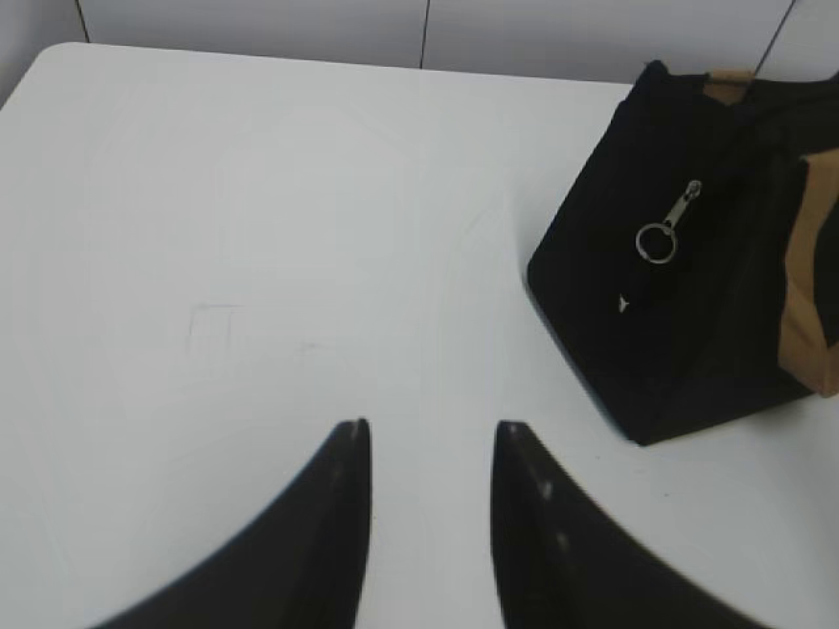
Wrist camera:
Q1. How far is the fingertip position from the bag located at (683, 269)?
A1. approximately 9.4 inches

